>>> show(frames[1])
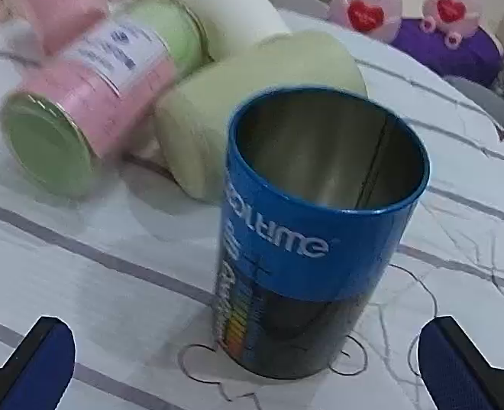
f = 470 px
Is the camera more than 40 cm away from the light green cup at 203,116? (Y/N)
N
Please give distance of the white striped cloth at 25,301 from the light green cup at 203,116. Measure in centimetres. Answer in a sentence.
The distance is about 12.1 cm.
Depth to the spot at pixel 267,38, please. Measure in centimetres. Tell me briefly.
About 29.3 cm from the camera.
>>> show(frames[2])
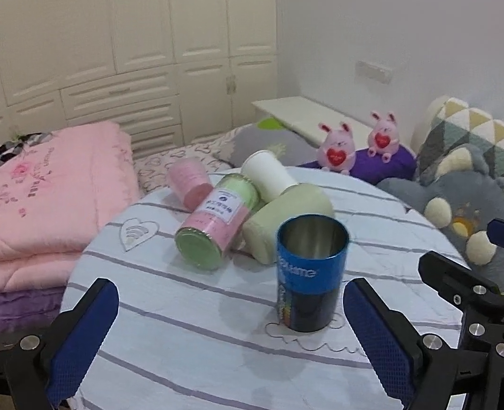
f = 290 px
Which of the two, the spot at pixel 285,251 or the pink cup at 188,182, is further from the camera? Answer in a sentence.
I'd go with the pink cup at 188,182.
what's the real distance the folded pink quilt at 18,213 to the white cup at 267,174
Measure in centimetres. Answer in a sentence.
The distance is about 76.7 cm.
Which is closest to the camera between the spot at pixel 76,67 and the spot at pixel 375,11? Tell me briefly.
The spot at pixel 375,11, it seems.
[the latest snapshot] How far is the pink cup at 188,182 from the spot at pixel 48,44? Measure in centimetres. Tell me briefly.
Looks like 169.6 cm.
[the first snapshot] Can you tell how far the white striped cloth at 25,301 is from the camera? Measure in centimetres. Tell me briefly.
Approximately 19.7 cm.
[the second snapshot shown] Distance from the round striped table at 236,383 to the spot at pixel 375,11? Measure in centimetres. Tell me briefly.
Looks like 154.5 cm.
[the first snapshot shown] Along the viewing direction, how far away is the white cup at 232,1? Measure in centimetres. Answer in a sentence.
It's 30.0 cm away.
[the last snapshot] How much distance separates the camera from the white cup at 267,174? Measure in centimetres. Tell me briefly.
42.9 cm.
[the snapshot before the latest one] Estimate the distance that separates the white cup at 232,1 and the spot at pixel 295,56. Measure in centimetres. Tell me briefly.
approx 9.1 cm
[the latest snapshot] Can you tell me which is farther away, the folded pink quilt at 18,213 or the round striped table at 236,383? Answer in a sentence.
That's the folded pink quilt.
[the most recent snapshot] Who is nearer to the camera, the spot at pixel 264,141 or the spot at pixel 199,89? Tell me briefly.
Looks like the spot at pixel 264,141.
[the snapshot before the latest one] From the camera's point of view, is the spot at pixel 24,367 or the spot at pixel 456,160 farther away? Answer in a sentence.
It's the spot at pixel 456,160.
